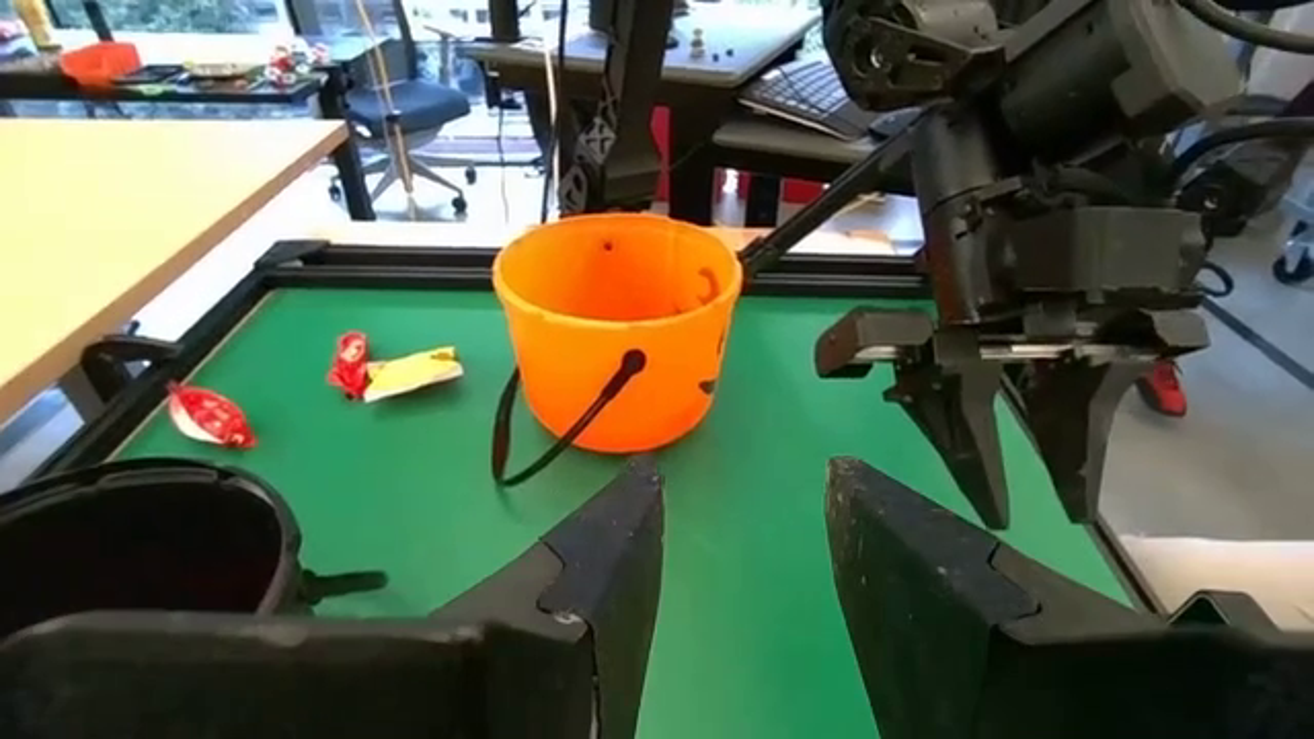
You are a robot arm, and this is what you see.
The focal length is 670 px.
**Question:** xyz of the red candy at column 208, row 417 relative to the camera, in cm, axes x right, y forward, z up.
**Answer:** (-35.3, 51.1, -3.2)

